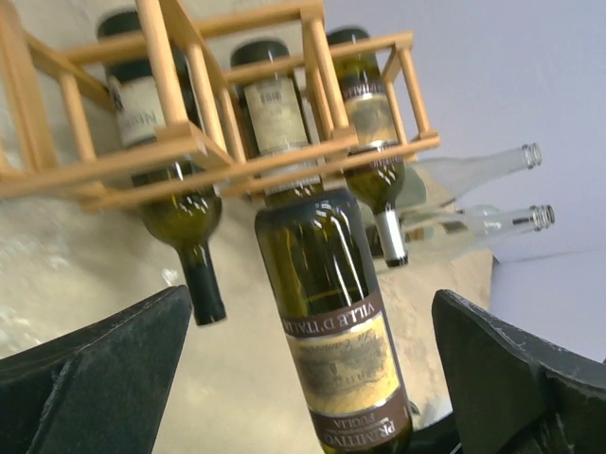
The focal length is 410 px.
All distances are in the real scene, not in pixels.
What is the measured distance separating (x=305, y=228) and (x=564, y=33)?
622 mm

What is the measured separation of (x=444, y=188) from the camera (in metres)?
0.60

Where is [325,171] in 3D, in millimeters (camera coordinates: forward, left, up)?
(446, -25, 60)

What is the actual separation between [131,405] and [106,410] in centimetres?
1.2

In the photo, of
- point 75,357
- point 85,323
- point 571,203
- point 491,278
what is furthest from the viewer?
point 491,278

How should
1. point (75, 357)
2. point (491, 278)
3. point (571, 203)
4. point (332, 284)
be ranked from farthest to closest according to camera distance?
point (491, 278)
point (571, 203)
point (332, 284)
point (75, 357)

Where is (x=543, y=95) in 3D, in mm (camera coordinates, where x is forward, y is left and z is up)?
(702, -431, 237)

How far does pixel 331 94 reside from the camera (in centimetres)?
34.1

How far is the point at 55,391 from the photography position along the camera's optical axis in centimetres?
7.7

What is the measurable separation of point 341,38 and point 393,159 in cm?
15.4

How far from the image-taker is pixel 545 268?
1029 mm

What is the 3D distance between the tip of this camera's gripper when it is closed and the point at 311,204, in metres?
0.12

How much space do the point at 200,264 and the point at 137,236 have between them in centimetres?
10.3

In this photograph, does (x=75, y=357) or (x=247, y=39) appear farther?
(x=247, y=39)

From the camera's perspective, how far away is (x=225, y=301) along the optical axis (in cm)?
50.3

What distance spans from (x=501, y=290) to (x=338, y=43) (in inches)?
34.64

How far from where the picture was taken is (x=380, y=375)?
0.891 feet

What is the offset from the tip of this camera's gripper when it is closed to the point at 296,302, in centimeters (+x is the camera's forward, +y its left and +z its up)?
(11.8, 0.7, -2.4)

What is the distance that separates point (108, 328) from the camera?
10.4 centimetres

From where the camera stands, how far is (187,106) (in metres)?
0.35

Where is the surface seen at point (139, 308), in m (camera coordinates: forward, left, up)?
(0.121, 0.047, -0.024)

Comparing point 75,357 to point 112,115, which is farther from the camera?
point 112,115

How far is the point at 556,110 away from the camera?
2.350ft

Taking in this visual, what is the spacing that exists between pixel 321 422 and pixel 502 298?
94.4cm

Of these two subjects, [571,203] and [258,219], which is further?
[571,203]

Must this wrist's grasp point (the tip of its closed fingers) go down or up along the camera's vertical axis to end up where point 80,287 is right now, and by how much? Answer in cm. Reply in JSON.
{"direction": "down", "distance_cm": 3.2}

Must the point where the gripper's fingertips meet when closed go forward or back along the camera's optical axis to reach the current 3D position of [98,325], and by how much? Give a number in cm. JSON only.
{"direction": "back", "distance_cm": 4.3}
